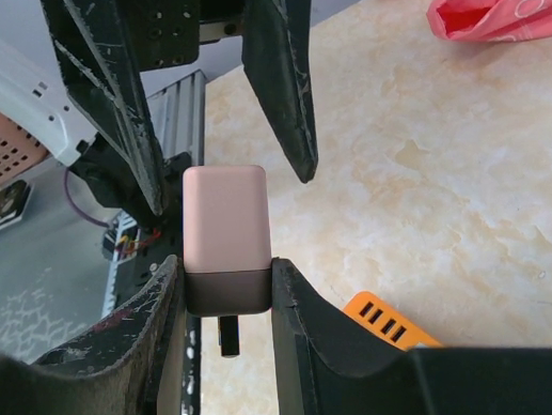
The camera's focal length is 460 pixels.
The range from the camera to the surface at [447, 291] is 36.3 centimetres.
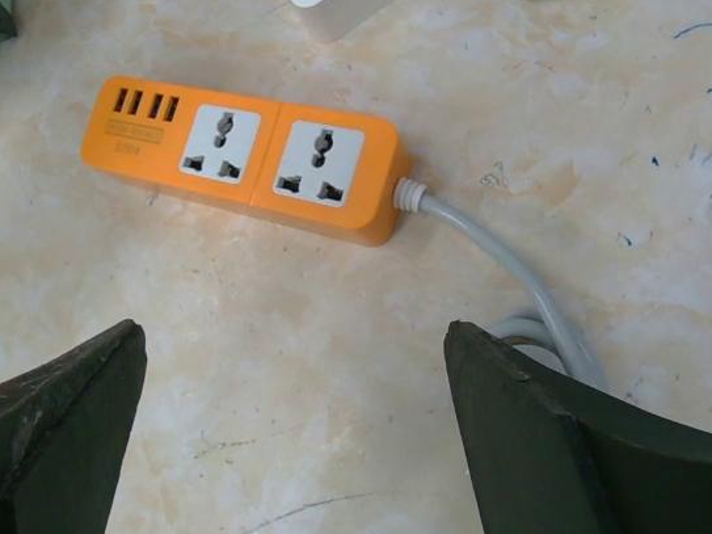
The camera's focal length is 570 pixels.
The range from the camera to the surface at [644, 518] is 6.8 centimetres.
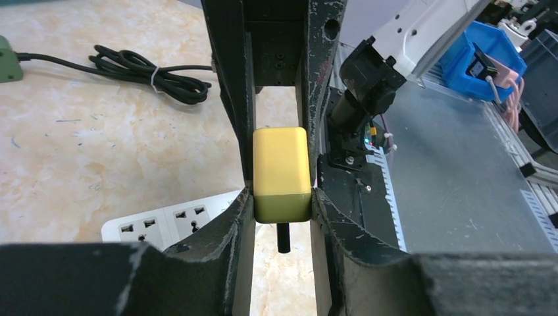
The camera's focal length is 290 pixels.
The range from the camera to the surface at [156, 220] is 27.9 centimetres.
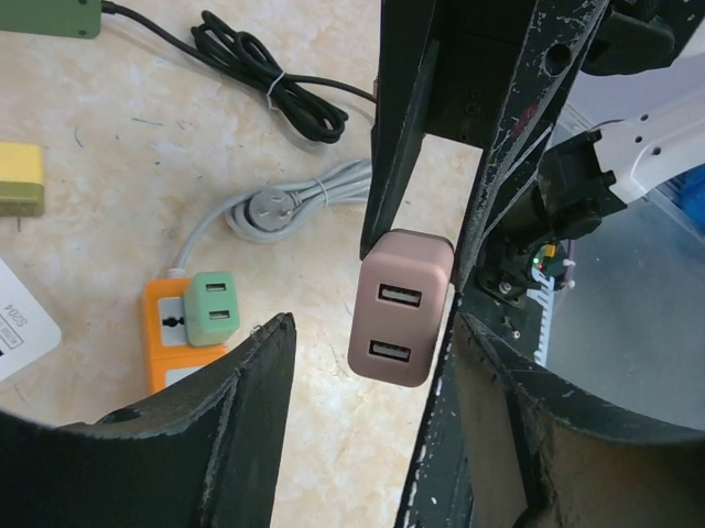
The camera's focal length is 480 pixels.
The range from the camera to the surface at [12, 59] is 36.9 centimetres.
